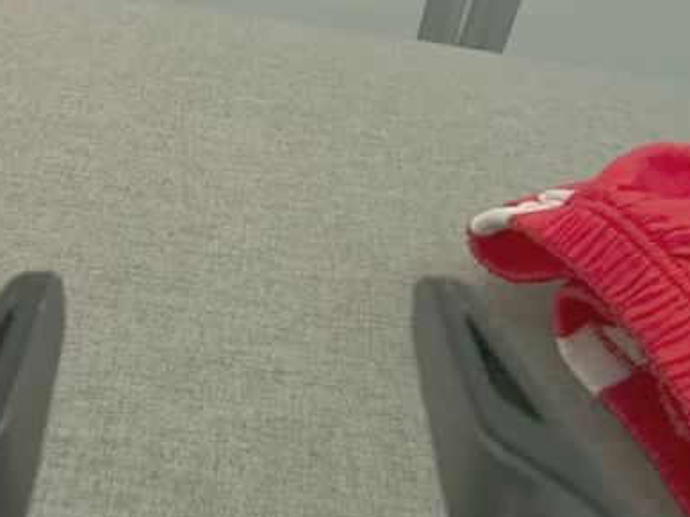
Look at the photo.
> Which is the more faraway one, pixel (45, 66) or pixel (8, 489)?
Pixel (45, 66)
> Which is the more faraway one, pixel (371, 47) or pixel (123, 302)?
Pixel (371, 47)
> Pixel (345, 407) is how far from the camera?
Around 9.3 inches
> Checking: how far is pixel (687, 455) from my camera right now?
Around 9.2 inches
> In this picture, how far from the camera is pixel (264, 418)?
Around 9.0 inches
> What distance separates pixel (264, 418) from pixel (123, 302)?
Around 2.2 inches
> I need the actual distance from pixel (45, 66) to pixel (687, 455), not the on-screen one.
Around 10.8 inches
